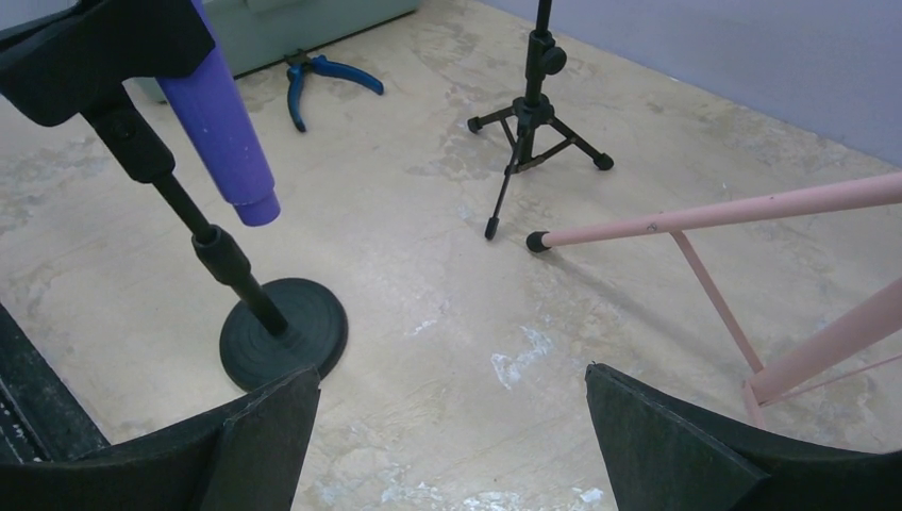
Query: If the camera had to face away from the purple microphone, which way would it rotate, left or right?
Result: right
Query: Would a gripper entering from the left border of the photo reach the purple microphone sooner than one entering from the right border?
Result: yes
